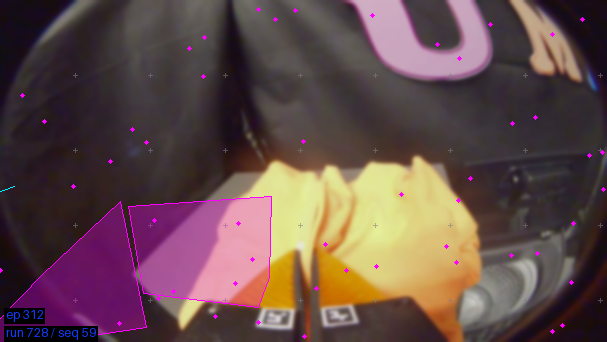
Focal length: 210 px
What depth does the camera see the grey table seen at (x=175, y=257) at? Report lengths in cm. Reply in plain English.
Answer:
It's roughly 21.9 cm from the lens.
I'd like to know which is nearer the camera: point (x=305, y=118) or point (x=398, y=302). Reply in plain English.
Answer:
Closer: point (x=398, y=302)
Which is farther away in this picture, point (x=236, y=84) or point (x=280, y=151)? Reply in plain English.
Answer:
Point (x=280, y=151), I'd say.
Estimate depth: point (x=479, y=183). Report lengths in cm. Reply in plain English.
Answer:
40.4 cm or so.
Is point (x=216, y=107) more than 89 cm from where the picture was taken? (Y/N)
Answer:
N
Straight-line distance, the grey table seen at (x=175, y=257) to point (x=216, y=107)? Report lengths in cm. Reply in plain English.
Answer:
36.5 cm
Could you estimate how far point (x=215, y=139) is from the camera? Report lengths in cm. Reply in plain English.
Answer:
Roughly 44.5 cm from the viewpoint.
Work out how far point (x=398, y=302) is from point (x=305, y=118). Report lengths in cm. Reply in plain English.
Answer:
approx 50.2 cm
